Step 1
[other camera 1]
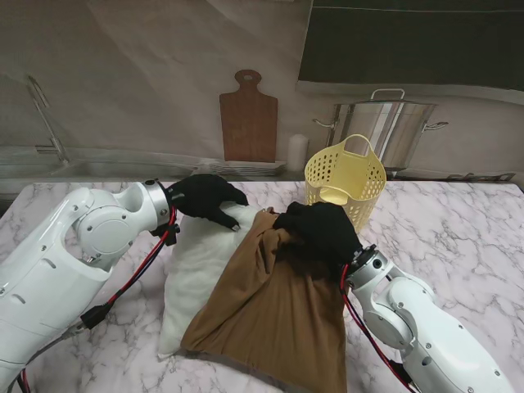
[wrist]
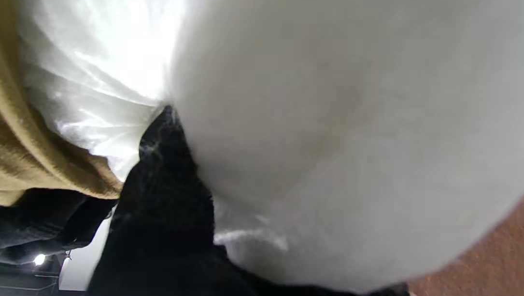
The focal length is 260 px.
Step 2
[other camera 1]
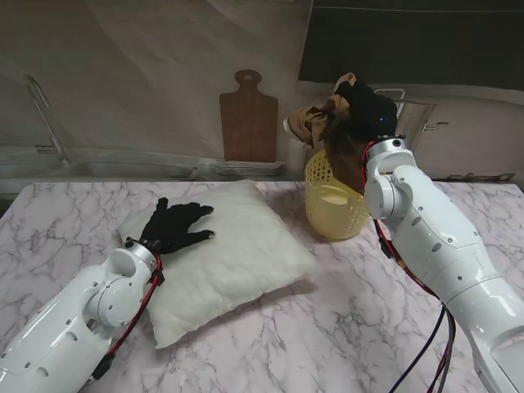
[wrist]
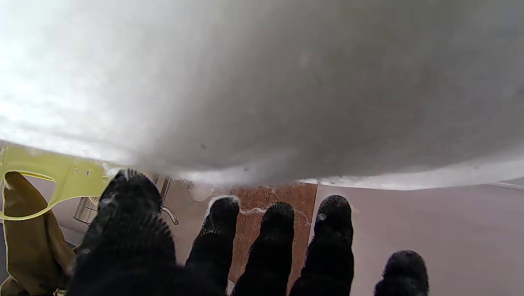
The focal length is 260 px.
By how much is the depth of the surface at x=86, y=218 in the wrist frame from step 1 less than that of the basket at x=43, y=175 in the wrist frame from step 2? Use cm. 13.7 centimeters
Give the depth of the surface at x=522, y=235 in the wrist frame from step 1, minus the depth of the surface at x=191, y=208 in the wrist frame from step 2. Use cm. -20.9 centimeters
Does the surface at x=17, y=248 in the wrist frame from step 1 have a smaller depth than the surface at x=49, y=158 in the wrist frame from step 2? yep
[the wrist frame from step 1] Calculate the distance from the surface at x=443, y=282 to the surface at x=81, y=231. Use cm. 41.5 centimeters
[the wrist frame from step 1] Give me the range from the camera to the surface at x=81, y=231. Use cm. 16.1 centimeters
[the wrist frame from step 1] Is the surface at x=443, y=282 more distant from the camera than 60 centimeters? nope
